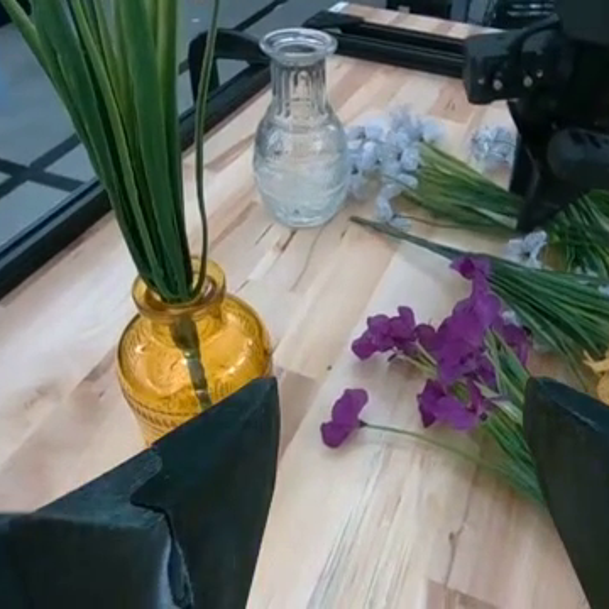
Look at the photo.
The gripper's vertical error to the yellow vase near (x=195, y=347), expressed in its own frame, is 2.9 centimeters down.
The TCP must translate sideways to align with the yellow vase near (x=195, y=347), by 6.9 centimeters left.
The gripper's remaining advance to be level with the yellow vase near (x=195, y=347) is 9.2 centimeters.
